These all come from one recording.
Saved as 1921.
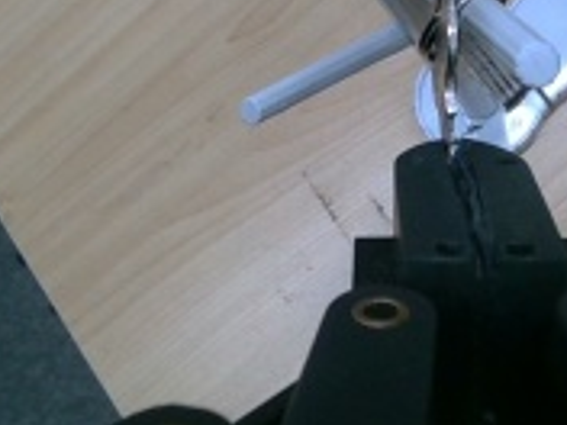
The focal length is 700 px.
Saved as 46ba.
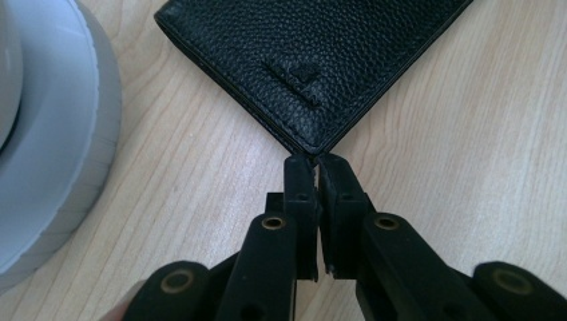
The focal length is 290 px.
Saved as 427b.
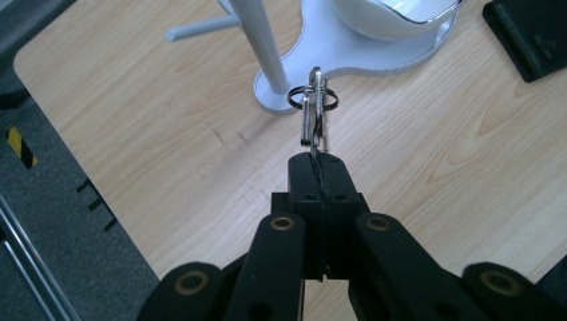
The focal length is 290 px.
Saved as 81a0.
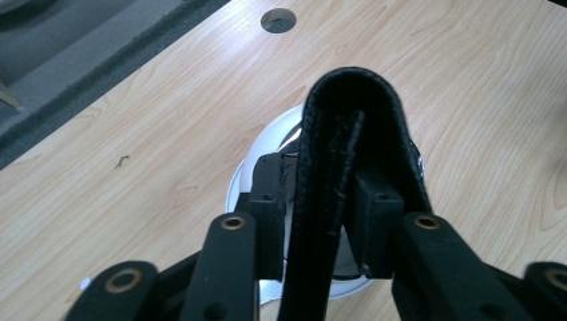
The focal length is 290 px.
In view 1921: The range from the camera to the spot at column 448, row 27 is 10.8 cm.
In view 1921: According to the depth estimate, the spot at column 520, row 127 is 29.7 cm from the camera.
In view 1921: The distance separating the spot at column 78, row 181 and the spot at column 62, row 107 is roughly 4.3 cm.
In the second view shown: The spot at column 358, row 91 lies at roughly 11.6 cm from the camera.
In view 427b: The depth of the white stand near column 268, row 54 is 23.7 cm.
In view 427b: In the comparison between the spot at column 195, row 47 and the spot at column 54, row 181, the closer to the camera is the spot at column 195, row 47.
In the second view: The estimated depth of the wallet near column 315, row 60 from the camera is 10.2 cm.
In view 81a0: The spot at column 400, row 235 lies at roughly 7.0 cm from the camera.
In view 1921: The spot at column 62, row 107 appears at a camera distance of 39.8 cm.
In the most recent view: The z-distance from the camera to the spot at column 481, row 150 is 30.1 cm.
